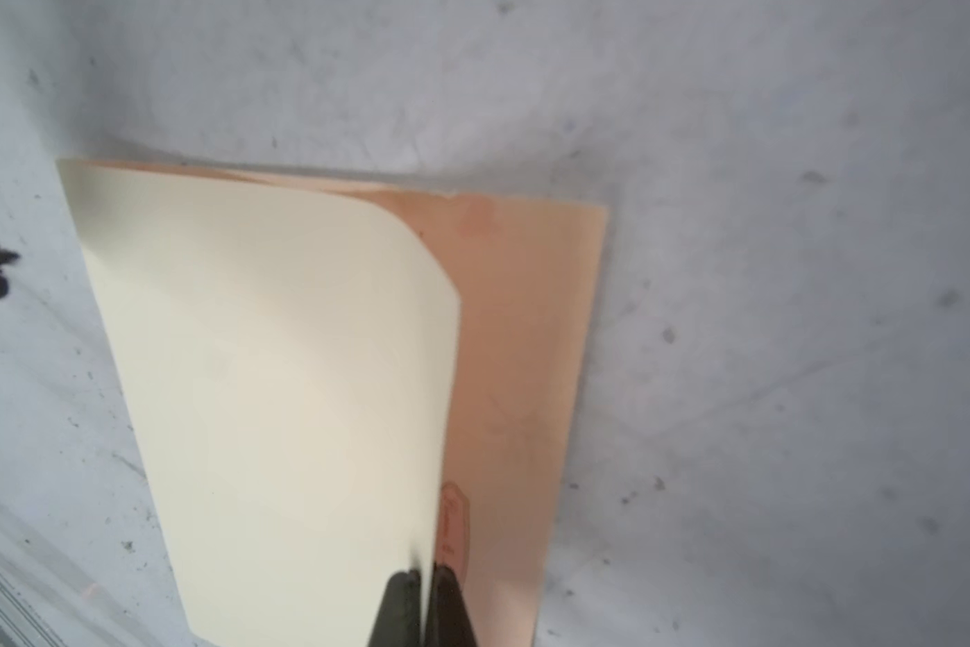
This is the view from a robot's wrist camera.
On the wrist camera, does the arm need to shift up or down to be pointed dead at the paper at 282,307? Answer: up
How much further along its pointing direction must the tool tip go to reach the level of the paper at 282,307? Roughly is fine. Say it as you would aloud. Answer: eighteen millimetres
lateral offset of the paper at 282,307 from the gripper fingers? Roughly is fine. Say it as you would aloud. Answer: left: twenty-seven millimetres
